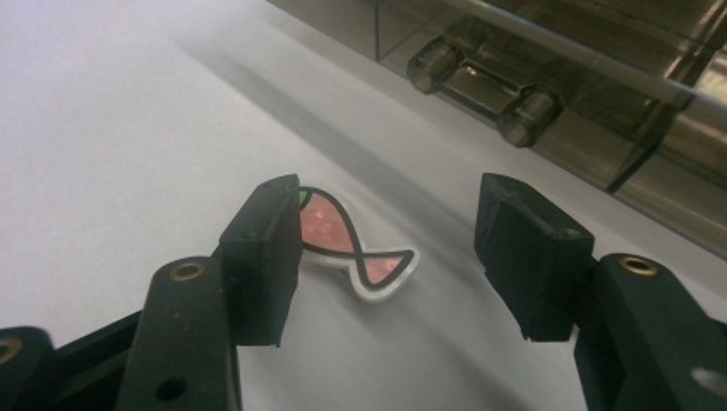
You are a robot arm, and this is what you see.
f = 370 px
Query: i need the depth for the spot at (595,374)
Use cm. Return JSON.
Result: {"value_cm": 6.5}
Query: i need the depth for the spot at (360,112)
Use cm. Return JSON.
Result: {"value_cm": 14.5}
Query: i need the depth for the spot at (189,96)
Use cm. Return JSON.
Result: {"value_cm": 14.9}
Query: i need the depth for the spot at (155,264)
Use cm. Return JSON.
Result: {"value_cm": 11.3}
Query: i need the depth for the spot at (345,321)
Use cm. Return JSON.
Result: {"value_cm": 10.4}
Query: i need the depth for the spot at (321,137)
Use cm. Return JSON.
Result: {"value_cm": 13.8}
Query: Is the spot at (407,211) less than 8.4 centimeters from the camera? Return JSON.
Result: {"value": false}
